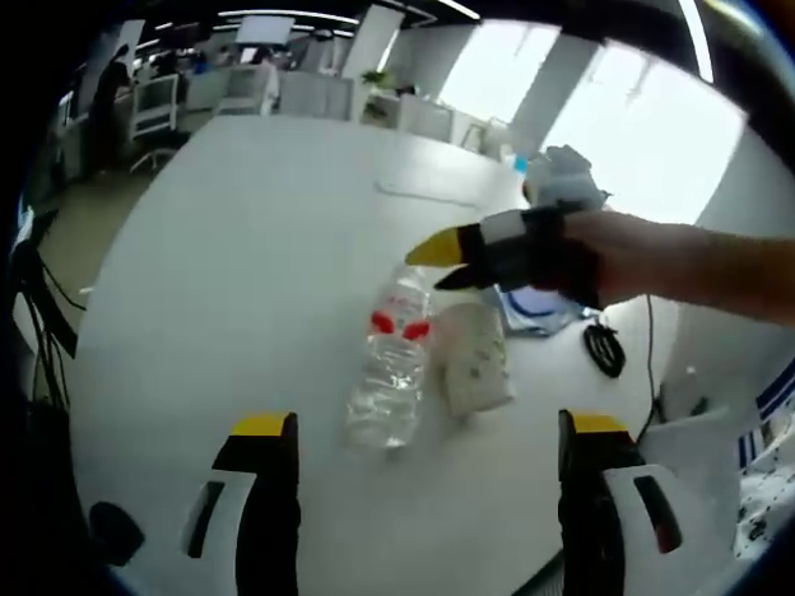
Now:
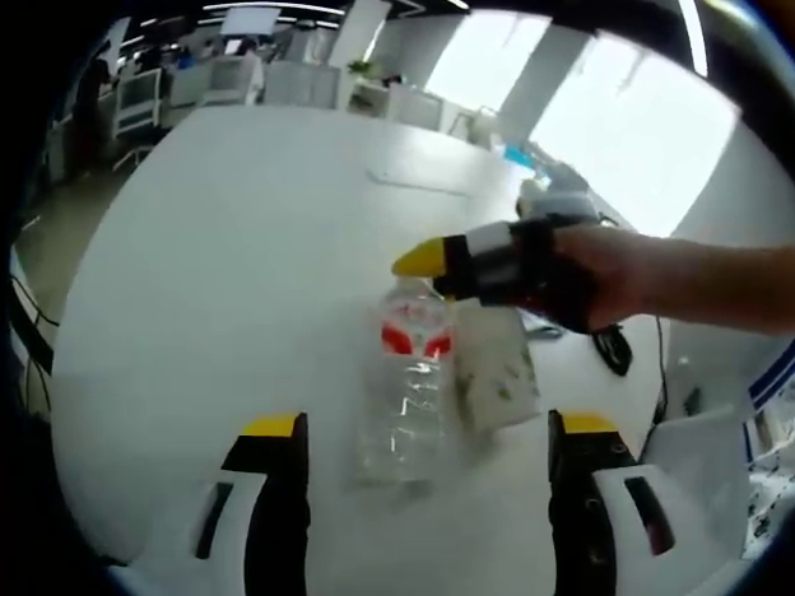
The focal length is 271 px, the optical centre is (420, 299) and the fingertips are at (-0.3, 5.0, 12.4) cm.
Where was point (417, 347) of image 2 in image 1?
[398, 330]
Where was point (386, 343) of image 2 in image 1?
[374, 327]
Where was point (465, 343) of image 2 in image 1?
[447, 334]
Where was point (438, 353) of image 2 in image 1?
[420, 338]
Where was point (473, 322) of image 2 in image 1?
[457, 318]
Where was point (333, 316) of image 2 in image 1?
[335, 311]
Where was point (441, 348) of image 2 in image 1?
[421, 333]
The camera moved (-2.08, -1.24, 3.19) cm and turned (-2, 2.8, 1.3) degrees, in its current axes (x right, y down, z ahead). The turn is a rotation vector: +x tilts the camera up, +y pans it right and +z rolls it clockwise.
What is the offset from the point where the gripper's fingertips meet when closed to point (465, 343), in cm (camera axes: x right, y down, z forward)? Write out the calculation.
Same point in image 1: (447, 334)
Lens distortion: small
Without the rotation = (447, 334) rotated by (2, -2.8, -1.3) degrees = (434, 324)
Disparity in x = 434 - 465 = -31 px
Pixels from centre = 434 - 420 = 14 px
Depth = (focal length * move right - pixels from centre * move ahead) / disparity = (271 * (-2.08) - 14 * 3.19) / (-31) = (-563.68 - 44.66) / (-31) = -608.34 / (-31) = 19.6 cm
Right of the camera = (x - centre x) * depth / focal length = (465 - 420) * 19.6 / 271 = 3.3 cm
Down from the camera = (y - centre y) * depth / focal length = (343 - 299) * 19.6 / 271 = 3.2 cm
From the fingertips = (right, down, depth) - fingertips = (3.3, 3.2, 19.6) - (-0.3, 5.0, 12.4) = (3.6, -1.8, 7.2) cm
Between the fingers? no
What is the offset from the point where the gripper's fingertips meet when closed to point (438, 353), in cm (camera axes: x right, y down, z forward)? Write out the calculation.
Same point in image 1: (420, 338)
Lens distortion: small
Without the rotation = (420, 338) rotated by (2, -2.8, -1.3) degrees = (408, 329)
Disparity in x = 408 - 438 = -30 px
Pixels from centre = 408 - 420 = -12 px
Depth = (focal length * move right - pixels from centre * move ahead) / disparity = (271 * (-2.08) - (-12) * 3.19) / (-30) = (-563.68 - (-38.28)) / (-30) = -525.4 / (-30) = 17.5 cm
Right of the camera = (x - centre x) * depth / focal length = (438 - 420) * 17.5 / 271 = 1.2 cm
Down from the camera = (y - centre y) * depth / focal length = (353 - 299) * 17.5 / 271 = 3.5 cm
From the fingertips = (right, down, depth) - fingertips = (1.2, 3.5, 17.5) - (-0.3, 5.0, 12.4) = (1.5, -1.5, 5.1) cm
Between the fingers? no
